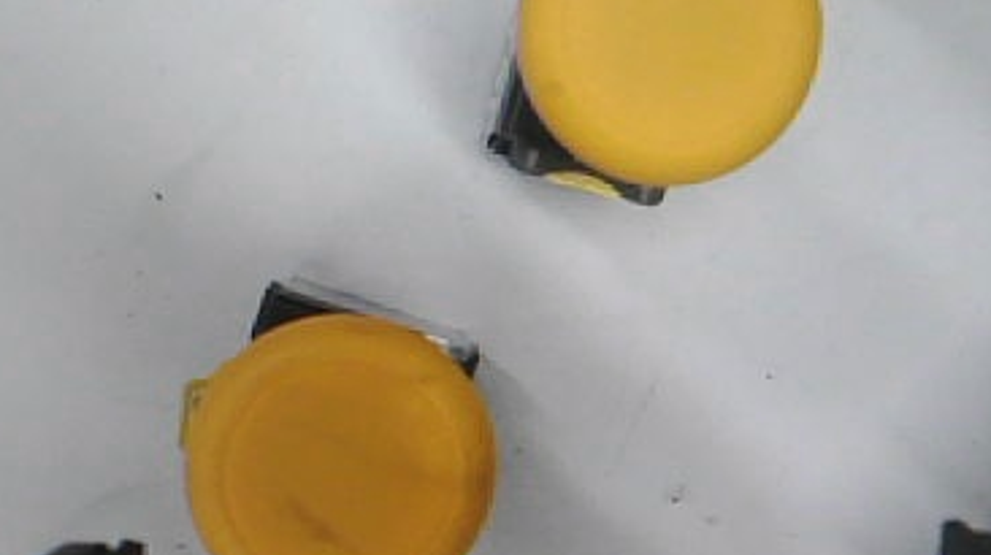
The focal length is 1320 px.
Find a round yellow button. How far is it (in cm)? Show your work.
Location: (342, 445)
Endpoints: (188, 465), (494, 465)
Apparent size = 494 − 188 = 306 px
Physical size ≈ 3.7 cm
Depth = focal length × physical size / apparent size = 1320 × 3.7 / 306 = 16.0 cm
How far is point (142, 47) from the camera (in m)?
0.23
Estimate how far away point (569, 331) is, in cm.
24.0
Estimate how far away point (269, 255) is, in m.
0.23
